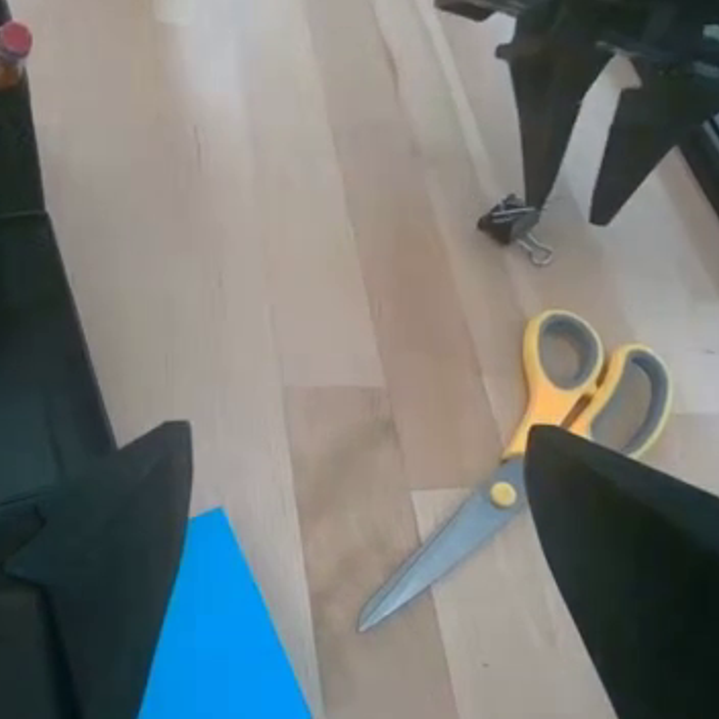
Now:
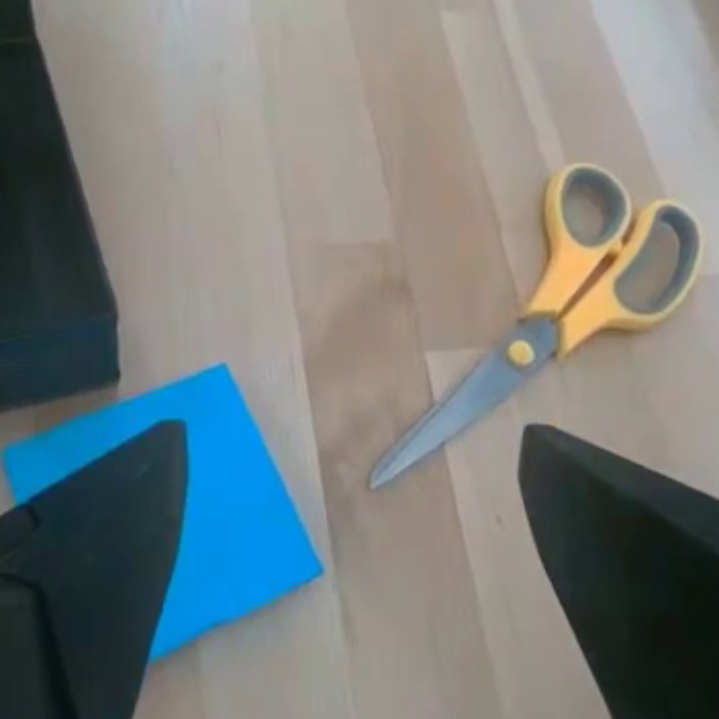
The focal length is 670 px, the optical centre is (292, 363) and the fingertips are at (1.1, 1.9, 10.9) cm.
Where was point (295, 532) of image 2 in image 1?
[285, 677]
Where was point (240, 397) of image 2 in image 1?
[234, 542]
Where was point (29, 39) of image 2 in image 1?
[39, 213]
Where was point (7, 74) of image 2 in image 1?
[17, 243]
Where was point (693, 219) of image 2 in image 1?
[661, 362]
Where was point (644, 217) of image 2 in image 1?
[616, 360]
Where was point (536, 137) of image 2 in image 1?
[515, 288]
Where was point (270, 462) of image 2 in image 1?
[262, 608]
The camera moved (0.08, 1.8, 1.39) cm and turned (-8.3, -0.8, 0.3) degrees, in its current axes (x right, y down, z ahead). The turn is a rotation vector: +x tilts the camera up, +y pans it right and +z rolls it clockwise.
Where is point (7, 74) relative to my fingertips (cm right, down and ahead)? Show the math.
In image 1: (17, 243)
Lens distortion: small
Corrected for the turn = (17, 243) rotated by (8.3, 0.8, -0.3) degrees = (17, 142)
Parallax in y = 142 - 74 = 68 px
Pixels from centre = 142 - 363 = -221 px
Depth = (focal length * move down - pixels from centre * move ahead) / parallax = (670 * 1.8 - (-221) * 1.39) / 68 = (1206 - (-307.19)) / 68 = 1513.19 / 68 = 22.3 cm
Right of the camera ~ -9.6 cm
Down from the camera ~ -9.8 cm
Offset = (right, down, depth) - fingertips = (-9.6, -9.8, 22.3) - (1.1, 1.9, 10.9) = (-10.7, -11.7, 11.4) cm
Between the fingers? no
